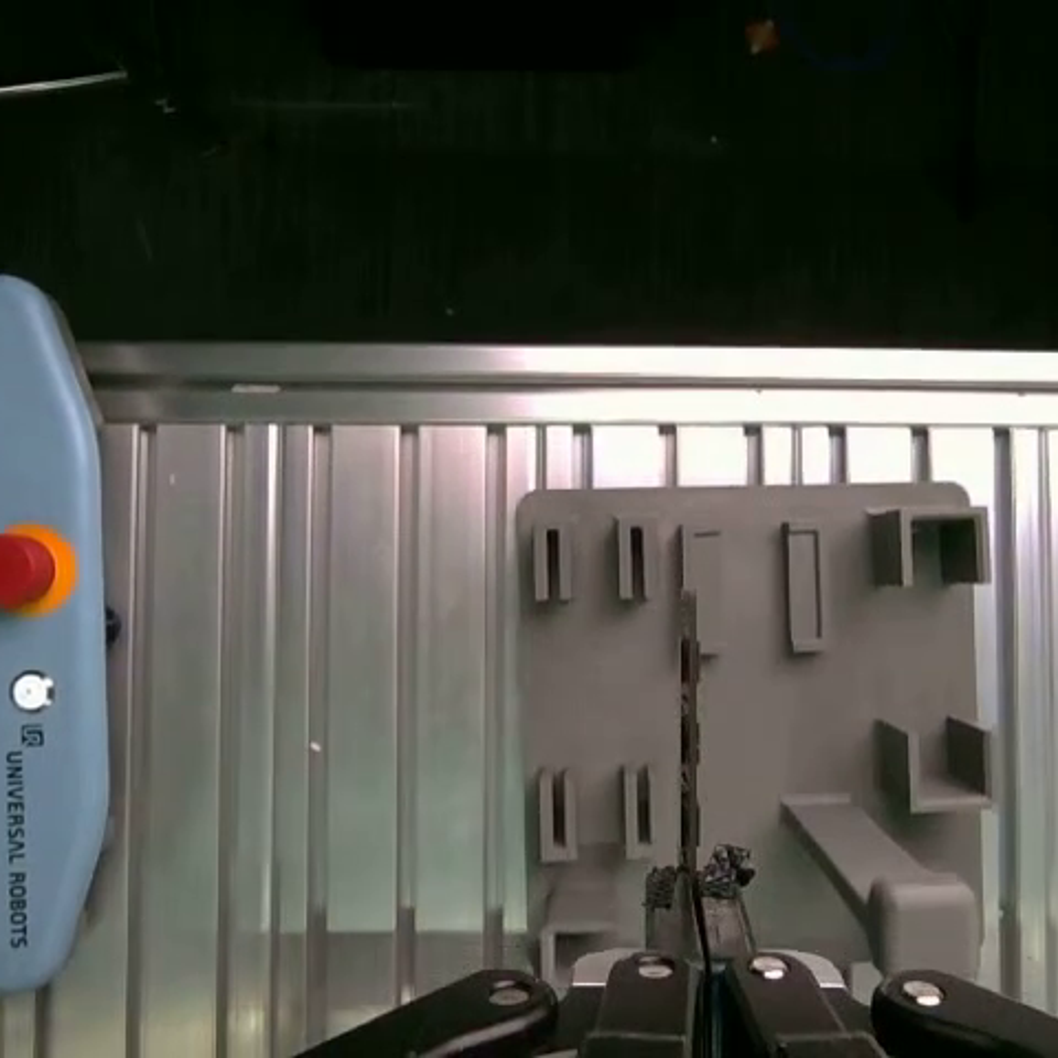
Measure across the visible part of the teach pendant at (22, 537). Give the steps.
Real span: about 29.1 cm
Endpoints: (22, 281), (22, 990)
Span in pixels = 990 - 281 = 709 px
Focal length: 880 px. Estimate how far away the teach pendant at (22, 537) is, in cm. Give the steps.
Distance from the camera = focal length * real span / span in pixels = 880 * 29.1 / 709 = 36.1 cm
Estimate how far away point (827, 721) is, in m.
0.40
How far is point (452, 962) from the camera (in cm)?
39.1
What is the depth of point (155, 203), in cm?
123.8
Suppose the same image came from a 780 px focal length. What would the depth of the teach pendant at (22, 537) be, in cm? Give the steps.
Distance from the camera = focal length * real span / span in pixels = 780 * 29.1 / 709 = 32.0 cm
